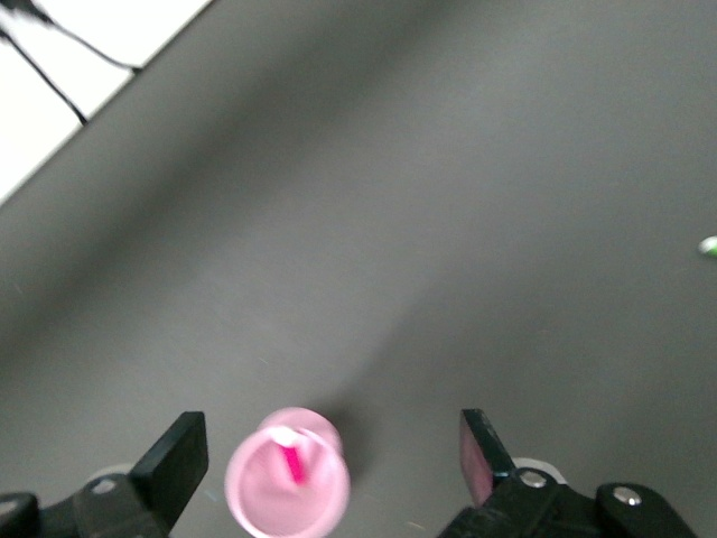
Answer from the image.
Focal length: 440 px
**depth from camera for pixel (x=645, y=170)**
It's 495 millimetres away.

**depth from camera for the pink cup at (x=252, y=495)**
It's 351 millimetres away.

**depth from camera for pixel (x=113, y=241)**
It's 448 millimetres away.

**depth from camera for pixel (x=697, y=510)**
It's 444 millimetres away.

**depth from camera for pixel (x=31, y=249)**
It's 442 millimetres away.

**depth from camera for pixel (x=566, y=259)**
It's 474 millimetres away.

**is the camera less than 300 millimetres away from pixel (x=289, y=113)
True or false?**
false

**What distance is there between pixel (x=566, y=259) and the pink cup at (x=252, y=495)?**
Straight line: 389 millimetres.

